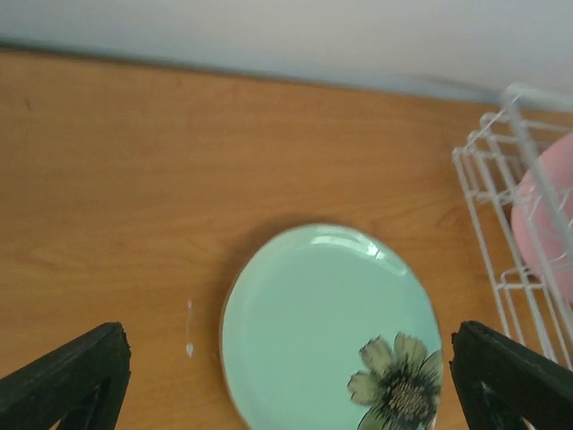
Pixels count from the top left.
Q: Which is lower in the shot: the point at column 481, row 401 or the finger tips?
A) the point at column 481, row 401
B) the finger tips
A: A) the point at column 481, row 401
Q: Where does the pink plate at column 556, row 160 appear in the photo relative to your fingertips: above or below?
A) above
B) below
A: A) above
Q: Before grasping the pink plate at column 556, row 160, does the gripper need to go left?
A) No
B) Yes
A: A) No
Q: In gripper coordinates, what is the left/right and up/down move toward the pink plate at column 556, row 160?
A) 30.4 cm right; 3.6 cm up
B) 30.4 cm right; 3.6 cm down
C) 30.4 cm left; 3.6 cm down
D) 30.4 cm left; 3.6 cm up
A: B) 30.4 cm right; 3.6 cm down
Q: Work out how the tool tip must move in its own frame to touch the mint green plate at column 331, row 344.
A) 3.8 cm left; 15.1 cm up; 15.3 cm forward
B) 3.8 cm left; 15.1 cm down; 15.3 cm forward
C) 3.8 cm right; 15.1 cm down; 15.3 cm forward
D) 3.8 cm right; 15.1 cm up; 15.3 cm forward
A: C) 3.8 cm right; 15.1 cm down; 15.3 cm forward
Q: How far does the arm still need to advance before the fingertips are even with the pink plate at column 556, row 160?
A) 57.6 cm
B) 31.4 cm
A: B) 31.4 cm
